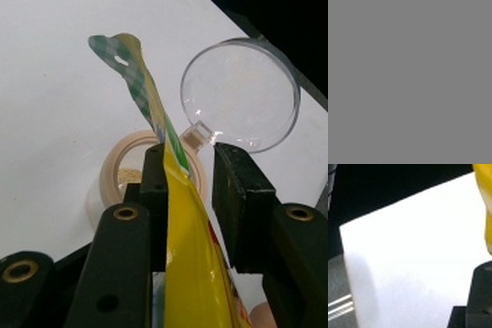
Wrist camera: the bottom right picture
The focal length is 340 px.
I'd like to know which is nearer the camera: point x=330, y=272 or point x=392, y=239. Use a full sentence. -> Point x=330, y=272 and point x=392, y=239 differ in depth, and the closer of them is point x=392, y=239.
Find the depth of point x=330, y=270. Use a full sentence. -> Relative to the camera, point x=330, y=270 sits at a depth of 1.499 metres.
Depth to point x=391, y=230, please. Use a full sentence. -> The depth of point x=391, y=230 is 0.366 metres.
